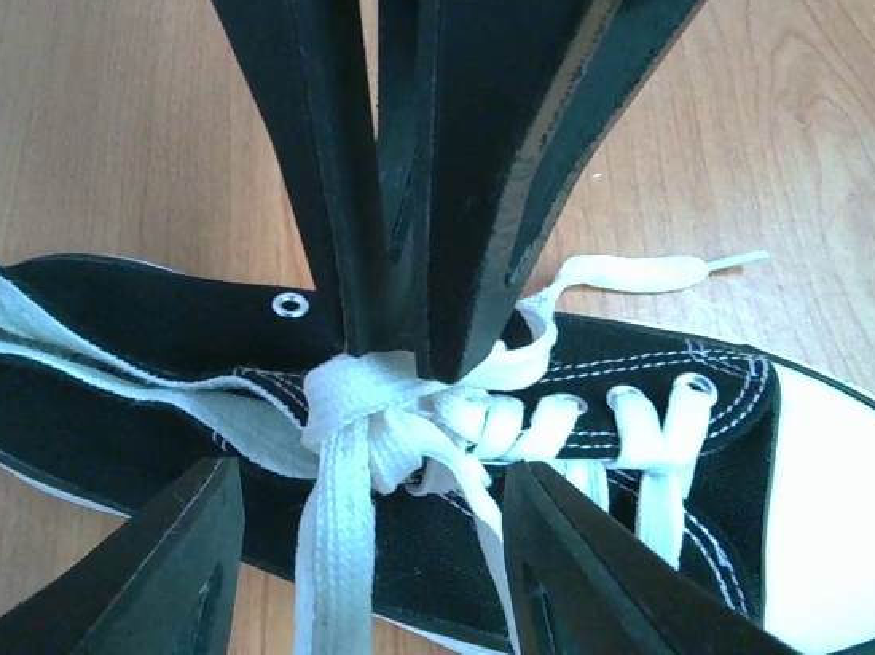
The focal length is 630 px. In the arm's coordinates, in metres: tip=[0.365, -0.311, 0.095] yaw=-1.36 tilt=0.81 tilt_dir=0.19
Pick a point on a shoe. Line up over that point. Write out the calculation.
Shoe: at (98, 375)
Going straight down, the gripper lands at: (374, 500)
Error right in the picture ~ -0.060 m
Error up in the picture ~ 0.027 m
Picture right, in the arm's axes = (cos(yaw), sin(yaw)) = (cos(-1.36), sin(-1.36)) = (0.209, -0.978)
Picture up, in the arm's axes = (-sin(yaw), cos(yaw)) = (0.978, 0.209)
Move = error right * picture right + error up * picture up = -0.060 * (0.209, -0.978) + 0.027 * (0.978, 0.209) = (0.014, 0.064) m
Goal = tip + move = (0.365, -0.311) + (0.014, 0.064) = (0.379, -0.247) m
Length of the move = sqrt(0.014**2 + 0.064**2) = 0.066 m
Lined up before the move (within 0.02 m)? 0.066 >= 0.02, so no
